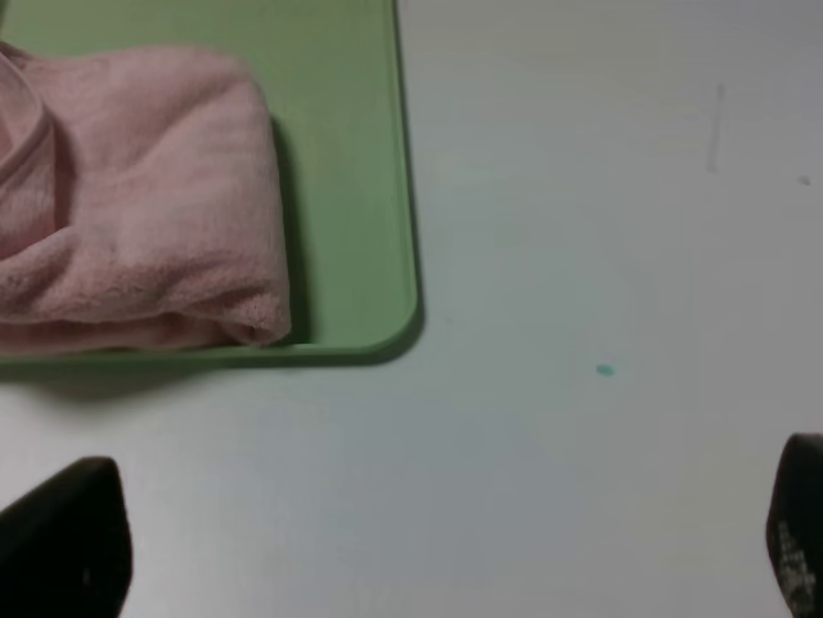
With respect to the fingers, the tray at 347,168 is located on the left.
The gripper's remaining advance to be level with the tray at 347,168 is 0.37 meters.
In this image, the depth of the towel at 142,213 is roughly 0.37 meters.
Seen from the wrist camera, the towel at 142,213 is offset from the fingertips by 0.13 meters left.
